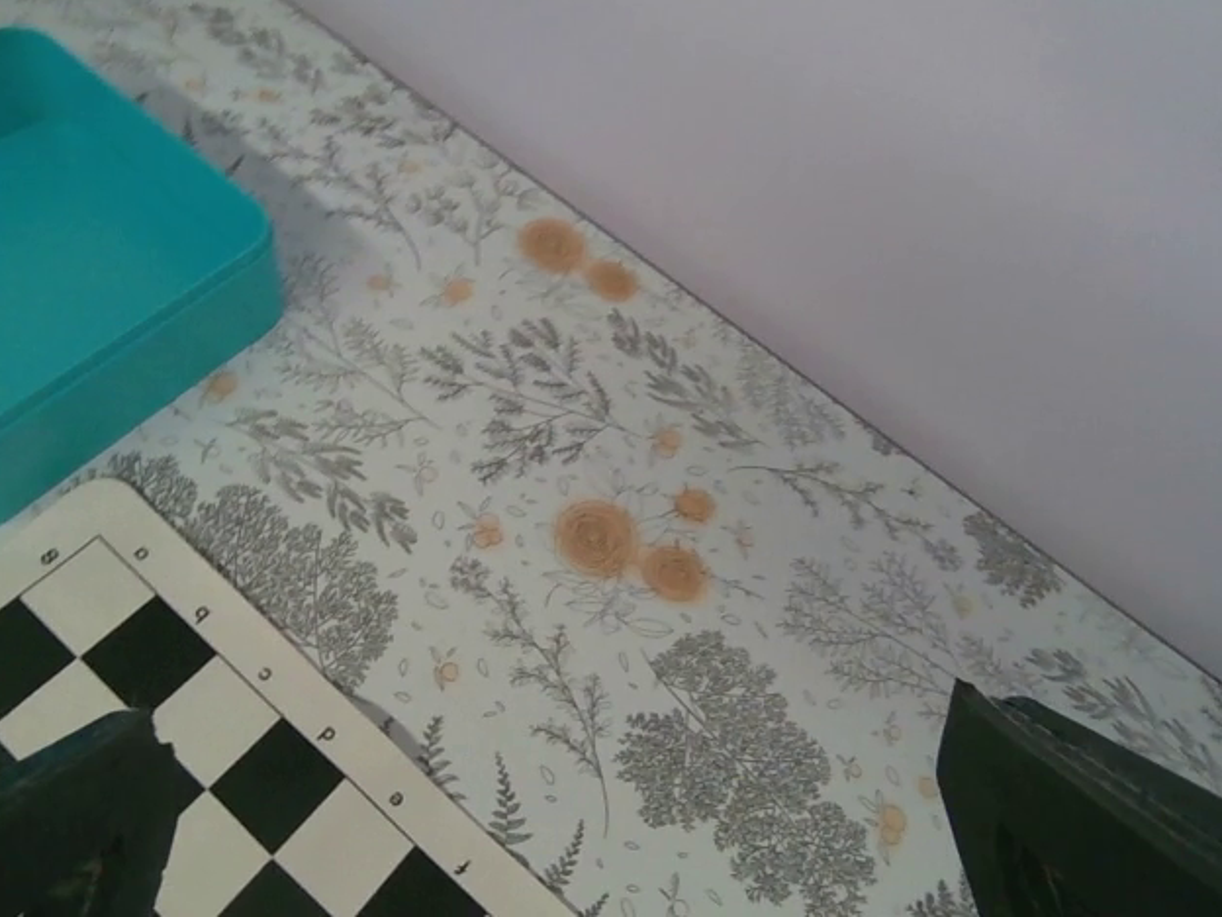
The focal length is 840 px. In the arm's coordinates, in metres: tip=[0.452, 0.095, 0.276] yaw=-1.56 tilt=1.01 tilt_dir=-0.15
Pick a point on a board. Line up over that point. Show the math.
Board: pixel (89, 624)
Where the gripper would land: (412, 898)
Offset right in the picture ≈ -0.138 m
Offset up in the picture ≈ 0.094 m
Picture right, in the arm's axes = (cos(yaw), sin(yaw)) = (cos(-1.56), sin(-1.56)) = (0.011, -1.000)
Picture up, in the arm's axes = (-sin(yaw), cos(yaw)) = (1.000, 0.011)
Move = offset right · picture right + offset up · picture up = -0.138 · (0.011, -1.000) + 0.094 · (1.000, 0.011) = (0.092, 0.139) m
Goal = tip + move = (0.452, 0.095) + (0.092, 0.139) = (0.544, 0.234) m
Length of the move = √(0.092² + 0.139²) = 0.167 m
Lined up to begin with (within 0.02 m)? 0.167 ≥ 0.02, so no
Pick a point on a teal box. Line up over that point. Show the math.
Teal box: pixel (2, 261)
Where the gripper would land: (412, 898)
Offset right in the picture ≈ -0.223 m
Offset up in the picture ≈ 0.266 m
Picture right, in the arm's axes = (cos(yaw), sin(yaw)) = (cos(-1.56), sin(-1.56)) = (0.011, -1.000)
Picture up, in the arm's axes = (-sin(yaw), cos(yaw)) = (1.000, 0.011)
Move = offset right · picture right + offset up · picture up = -0.223 · (0.011, -1.000) + 0.266 · (1.000, 0.011) = (0.264, 0.226) m
Goal = tip + move = (0.452, 0.095) + (0.264, 0.226) = (0.716, 0.321) m
Length of the move = √(0.264² + 0.226²) = 0.348 m
Lined up to begin with (within 0.02 m)? 0.348 ≥ 0.02, so no
